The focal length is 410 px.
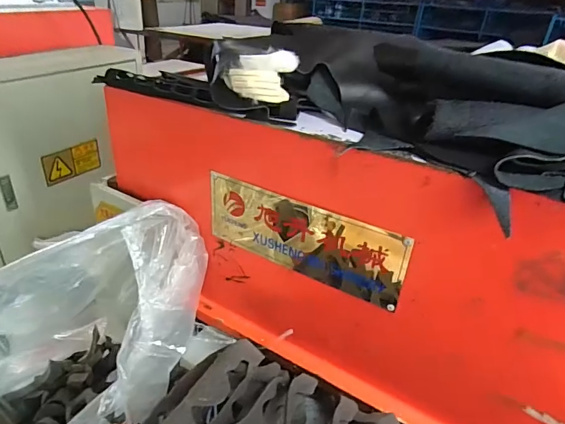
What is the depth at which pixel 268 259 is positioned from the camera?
0.572 meters

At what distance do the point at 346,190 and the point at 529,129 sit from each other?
18.2 centimetres

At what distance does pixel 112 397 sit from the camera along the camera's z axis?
565 millimetres

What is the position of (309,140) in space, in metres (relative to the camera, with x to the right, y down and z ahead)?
(0.030, -0.080, 0.462)

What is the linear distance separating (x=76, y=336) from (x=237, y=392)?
40.5cm

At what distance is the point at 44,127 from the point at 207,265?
0.608 meters

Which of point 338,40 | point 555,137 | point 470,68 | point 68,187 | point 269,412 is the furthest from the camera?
point 68,187

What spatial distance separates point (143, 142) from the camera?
2.090 ft

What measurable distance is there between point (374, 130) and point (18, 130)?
0.792 metres

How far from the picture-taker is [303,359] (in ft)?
1.929

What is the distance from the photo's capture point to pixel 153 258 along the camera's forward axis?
568mm

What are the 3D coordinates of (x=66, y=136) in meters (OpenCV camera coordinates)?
(-0.533, -0.186, 0.978)

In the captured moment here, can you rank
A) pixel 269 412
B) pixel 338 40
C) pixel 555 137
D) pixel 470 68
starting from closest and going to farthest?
pixel 555 137 → pixel 470 68 → pixel 269 412 → pixel 338 40

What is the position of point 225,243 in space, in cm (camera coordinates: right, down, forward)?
(-8.5, 4.6, 60.3)

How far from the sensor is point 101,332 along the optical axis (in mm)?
724

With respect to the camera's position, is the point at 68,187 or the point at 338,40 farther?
the point at 68,187

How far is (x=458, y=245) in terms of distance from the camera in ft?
1.369

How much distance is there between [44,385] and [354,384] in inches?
20.52

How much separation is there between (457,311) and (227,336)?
1.147 ft

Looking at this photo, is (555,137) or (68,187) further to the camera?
(68,187)

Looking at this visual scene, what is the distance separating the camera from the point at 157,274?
58.4 cm

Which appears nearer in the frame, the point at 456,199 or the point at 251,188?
the point at 456,199

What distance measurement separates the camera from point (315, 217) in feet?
1.630
